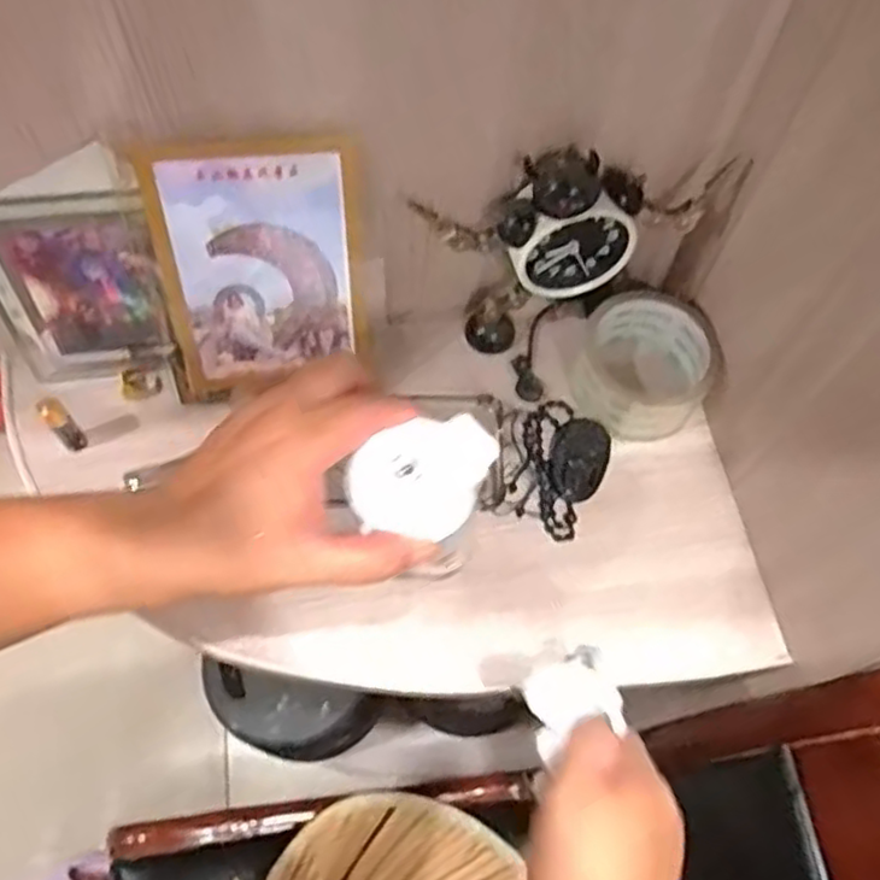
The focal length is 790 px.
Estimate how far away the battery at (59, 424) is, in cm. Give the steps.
Endpoints: (43, 398), (81, 450)
Physical size ≈ 4.0 cm
Size in pixels = √((81 − 43)² + (450 − 398)²) = 64 px
Distance from the camera = focal length × physical size / size in pixels = 790 × 4.0 / 64 = 49.4 cm
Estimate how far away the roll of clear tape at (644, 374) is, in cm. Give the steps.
Endpoints: (644, 290), (644, 441)
Physical size ≈ 10.3 cm
Size in pixels = 441 − 290 = 151 px
Distance from the camera = focal length × physical size / size in pixels = 790 × 10.3 / 151 = 53.9 cm
